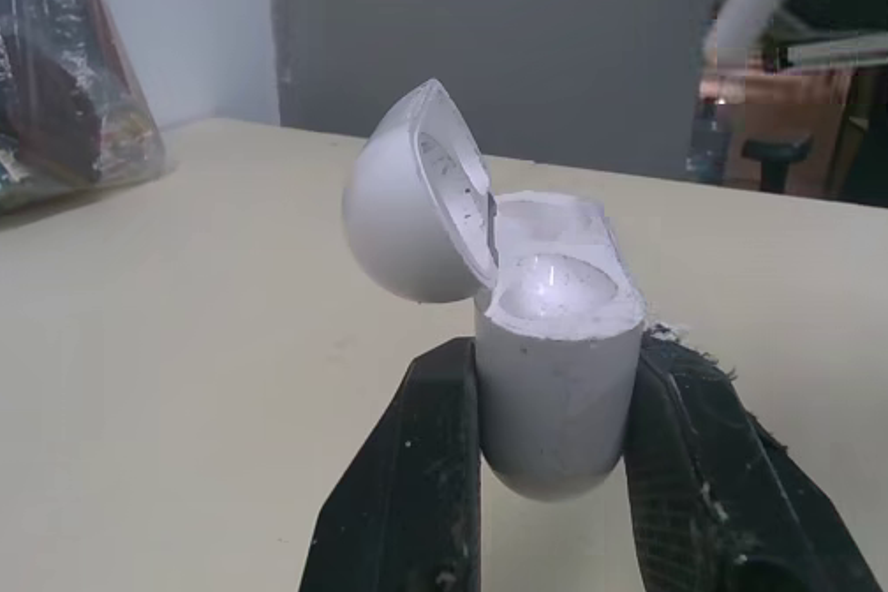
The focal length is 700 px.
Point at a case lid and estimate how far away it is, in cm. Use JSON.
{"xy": [418, 205], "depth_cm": 7.8}
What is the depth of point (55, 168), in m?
0.469
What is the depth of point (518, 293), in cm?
8.1
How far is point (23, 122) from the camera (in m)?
0.452
